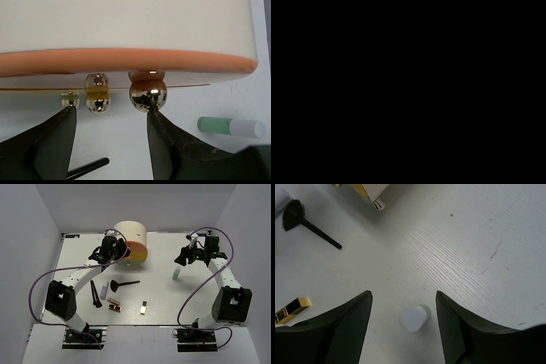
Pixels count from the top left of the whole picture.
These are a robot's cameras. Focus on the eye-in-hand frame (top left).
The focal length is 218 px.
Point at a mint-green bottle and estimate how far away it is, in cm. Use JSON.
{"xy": [231, 127], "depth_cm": 38.5}
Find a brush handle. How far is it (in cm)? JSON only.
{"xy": [86, 169], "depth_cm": 32.0}
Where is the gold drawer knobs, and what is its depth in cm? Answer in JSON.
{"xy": [147, 94], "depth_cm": 12.7}
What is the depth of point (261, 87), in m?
0.580
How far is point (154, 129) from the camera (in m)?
0.118
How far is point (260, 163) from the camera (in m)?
0.036
